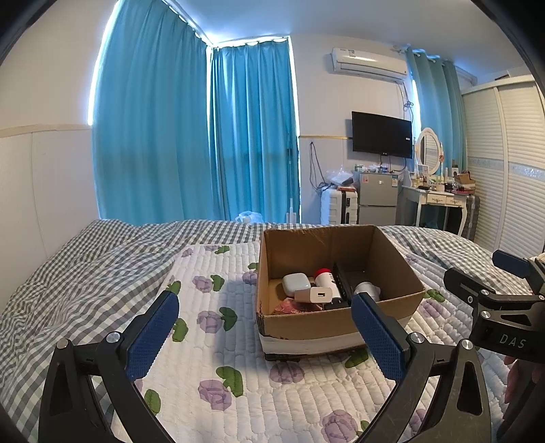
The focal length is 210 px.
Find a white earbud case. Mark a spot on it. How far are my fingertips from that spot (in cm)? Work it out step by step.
Where the fingertips would meet: at (264, 288), depth ~ 13.1 cm
White earbud case: at (295, 281), depth ~ 36.6 cm
Ahead = object depth - fingertip depth = 36.6 - 13.1 = 23.5 cm
Right of the fingertips ~ 5.5 cm
Down from the fingertips ~ 5.2 cm
Straight-line distance = sqrt(ahead**2 + right**2 + down**2) = sqrt(23.5**2 + 5.5**2 + 5.2**2) = 24.7 cm
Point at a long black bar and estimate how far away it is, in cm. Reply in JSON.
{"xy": [341, 284], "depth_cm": 33.4}
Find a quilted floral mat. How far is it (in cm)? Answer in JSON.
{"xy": [238, 357], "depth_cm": 24.7}
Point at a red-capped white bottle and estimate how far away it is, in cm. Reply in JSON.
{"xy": [325, 278], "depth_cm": 35.3}
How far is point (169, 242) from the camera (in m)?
0.524
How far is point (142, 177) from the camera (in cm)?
111.4
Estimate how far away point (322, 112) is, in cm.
187.2
